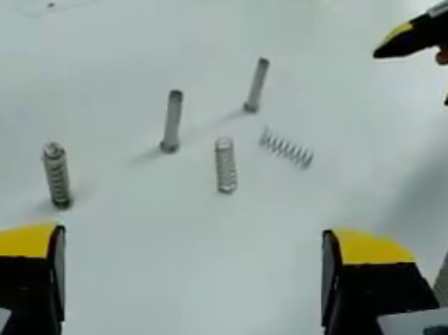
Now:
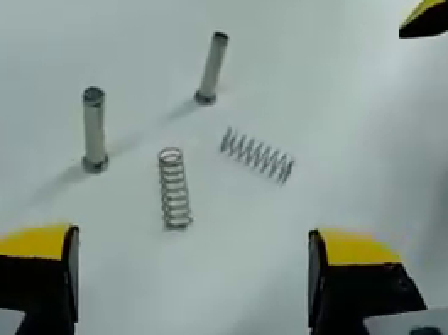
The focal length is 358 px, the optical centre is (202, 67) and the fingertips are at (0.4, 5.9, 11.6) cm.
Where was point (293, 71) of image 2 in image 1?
[322, 91]
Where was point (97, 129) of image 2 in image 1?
[175, 120]
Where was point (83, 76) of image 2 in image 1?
[158, 86]
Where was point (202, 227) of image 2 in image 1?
[244, 193]
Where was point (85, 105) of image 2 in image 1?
[169, 102]
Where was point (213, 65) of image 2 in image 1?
[258, 83]
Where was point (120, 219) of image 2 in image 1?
[186, 184]
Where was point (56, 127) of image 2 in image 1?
[135, 121]
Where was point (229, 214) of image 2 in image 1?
[264, 186]
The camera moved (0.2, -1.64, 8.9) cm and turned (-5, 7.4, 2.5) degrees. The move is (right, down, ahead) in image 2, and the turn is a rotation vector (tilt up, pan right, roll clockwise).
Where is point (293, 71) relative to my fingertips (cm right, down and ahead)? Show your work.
Match in image 1: (322, 91)
Lens distortion: too large to triangulate
Depth: about 33.8 cm
Right of the camera: about 8.8 cm
Down from the camera: about 0.4 cm
From the fingertips = (right, down, depth) - fingertips = (8.8, 0.4, 33.8) - (0.4, 5.9, 11.6) = (8.4, -5.5, 22.2) cm
Is that point where the fingertips would close? no
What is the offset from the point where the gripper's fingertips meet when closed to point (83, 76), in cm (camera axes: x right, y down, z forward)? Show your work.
Match in image 1: (158, 86)
Lens distortion: too large to triangulate
Depth: about 27.7 cm
Right of the camera: about -9.5 cm
Down from the camera: about 0.7 cm
From the fingertips = (right, down, depth) - fingertips = (-9.5, 0.7, 27.7) - (0.4, 5.9, 11.6) = (-9.9, -5.2, 16.1) cm
Is that point where the fingertips would close? no
